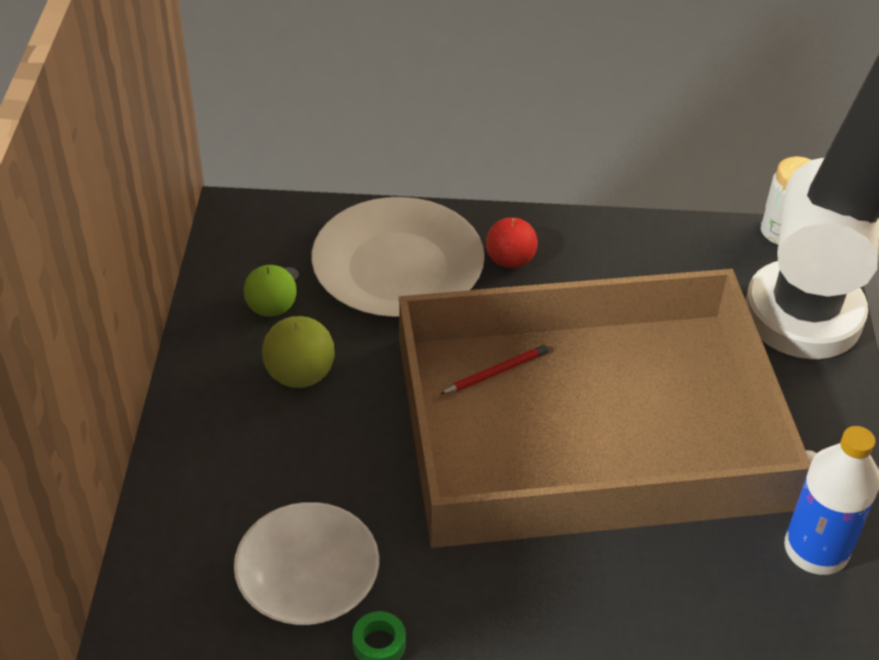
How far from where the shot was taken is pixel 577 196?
3079 millimetres

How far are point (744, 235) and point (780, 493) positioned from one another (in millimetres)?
445

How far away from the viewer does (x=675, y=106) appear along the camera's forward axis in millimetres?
3314

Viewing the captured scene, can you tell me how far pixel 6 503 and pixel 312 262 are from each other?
0.65m

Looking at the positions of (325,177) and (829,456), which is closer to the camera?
(829,456)

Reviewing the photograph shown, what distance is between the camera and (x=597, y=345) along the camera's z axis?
5.356 feet

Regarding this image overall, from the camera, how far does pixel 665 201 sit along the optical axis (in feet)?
10.08

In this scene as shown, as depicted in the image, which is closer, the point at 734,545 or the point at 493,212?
the point at 734,545

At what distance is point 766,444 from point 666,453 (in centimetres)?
11.4

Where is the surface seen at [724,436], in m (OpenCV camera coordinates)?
(0.322, 0.120, 1.541)

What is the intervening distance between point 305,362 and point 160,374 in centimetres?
18.7

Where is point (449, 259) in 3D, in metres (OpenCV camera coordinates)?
(0.013, -0.089, 1.726)

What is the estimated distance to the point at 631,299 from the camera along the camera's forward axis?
1626mm

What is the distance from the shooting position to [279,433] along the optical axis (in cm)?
153.5

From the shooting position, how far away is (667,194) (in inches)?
121.60

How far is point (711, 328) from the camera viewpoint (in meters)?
1.66

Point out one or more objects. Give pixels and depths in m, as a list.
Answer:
- marker (497, 369): 1.590 m

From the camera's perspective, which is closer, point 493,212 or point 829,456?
point 829,456
